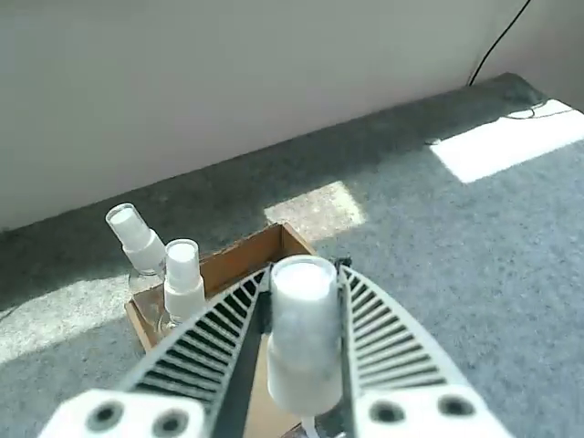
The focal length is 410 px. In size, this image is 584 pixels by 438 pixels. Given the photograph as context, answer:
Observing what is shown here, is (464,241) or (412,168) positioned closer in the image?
(464,241)

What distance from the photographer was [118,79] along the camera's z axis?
39.4 cm

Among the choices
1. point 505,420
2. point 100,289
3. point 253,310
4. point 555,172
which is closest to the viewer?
point 253,310

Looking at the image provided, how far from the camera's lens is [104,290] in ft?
1.249

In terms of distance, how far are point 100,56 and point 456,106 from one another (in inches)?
18.68

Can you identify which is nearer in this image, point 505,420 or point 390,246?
point 505,420

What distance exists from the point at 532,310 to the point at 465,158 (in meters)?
0.220

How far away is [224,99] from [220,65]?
4.0 centimetres

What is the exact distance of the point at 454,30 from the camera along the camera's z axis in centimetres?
56.4

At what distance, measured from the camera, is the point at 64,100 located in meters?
0.383

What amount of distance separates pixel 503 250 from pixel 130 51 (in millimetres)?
405

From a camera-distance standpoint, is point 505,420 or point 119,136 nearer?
point 505,420

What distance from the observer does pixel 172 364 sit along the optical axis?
0.302ft

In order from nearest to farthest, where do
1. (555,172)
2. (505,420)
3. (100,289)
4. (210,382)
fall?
1. (210,382)
2. (505,420)
3. (100,289)
4. (555,172)

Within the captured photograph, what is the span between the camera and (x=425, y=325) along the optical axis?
0.351 metres

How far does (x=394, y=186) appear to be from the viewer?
479 mm

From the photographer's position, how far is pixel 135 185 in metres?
0.477

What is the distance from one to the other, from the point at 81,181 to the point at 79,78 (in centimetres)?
11.4

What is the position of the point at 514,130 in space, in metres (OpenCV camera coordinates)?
(0.302, -0.120, 0.559)

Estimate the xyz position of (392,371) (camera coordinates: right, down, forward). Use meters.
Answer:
(0.022, 0.033, 0.088)

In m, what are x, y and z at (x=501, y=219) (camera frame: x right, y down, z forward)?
(0.224, 0.001, 0.440)

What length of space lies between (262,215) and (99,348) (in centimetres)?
19.9

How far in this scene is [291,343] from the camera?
12.3 centimetres
